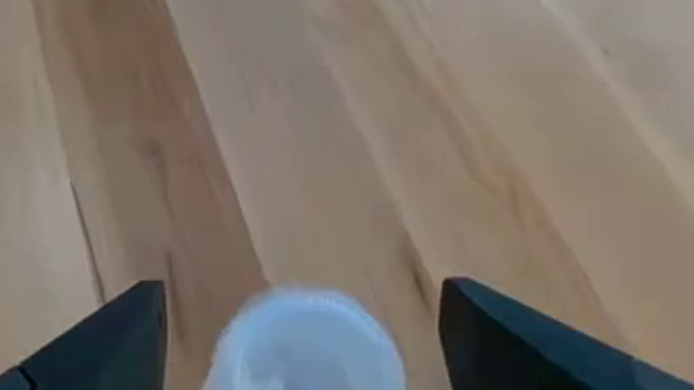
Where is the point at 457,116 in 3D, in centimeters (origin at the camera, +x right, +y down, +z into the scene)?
(3.4, -2.5, 22.1)

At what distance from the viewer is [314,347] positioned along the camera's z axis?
0.364 ft

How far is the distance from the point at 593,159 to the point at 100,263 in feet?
0.505

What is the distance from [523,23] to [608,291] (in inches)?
4.04

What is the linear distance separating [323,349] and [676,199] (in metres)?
0.154

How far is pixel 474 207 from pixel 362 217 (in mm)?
34

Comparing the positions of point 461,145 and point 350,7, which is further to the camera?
point 350,7

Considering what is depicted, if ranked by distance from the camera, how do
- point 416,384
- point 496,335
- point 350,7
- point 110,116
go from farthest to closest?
point 350,7
point 110,116
point 416,384
point 496,335

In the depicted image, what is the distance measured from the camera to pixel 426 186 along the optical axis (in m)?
0.204

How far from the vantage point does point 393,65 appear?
22.7 centimetres

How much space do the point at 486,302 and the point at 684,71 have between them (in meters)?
0.193

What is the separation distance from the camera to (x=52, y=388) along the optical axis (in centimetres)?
6.5

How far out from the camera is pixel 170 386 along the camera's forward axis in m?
0.157

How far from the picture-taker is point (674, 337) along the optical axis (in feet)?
0.643

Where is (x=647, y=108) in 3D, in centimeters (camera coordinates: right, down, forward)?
(9.9, -2.9, 24.0)

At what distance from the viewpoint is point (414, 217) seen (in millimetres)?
198

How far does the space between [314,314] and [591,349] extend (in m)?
0.044

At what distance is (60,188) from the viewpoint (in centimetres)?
17.7

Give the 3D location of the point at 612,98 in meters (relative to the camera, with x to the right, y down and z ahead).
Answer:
(0.088, -0.033, 0.239)

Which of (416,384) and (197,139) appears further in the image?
(197,139)

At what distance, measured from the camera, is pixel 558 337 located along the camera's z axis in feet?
0.284

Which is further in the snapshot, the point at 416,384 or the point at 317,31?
the point at 317,31

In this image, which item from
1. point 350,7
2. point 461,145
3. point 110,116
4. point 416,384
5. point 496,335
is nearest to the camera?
point 496,335
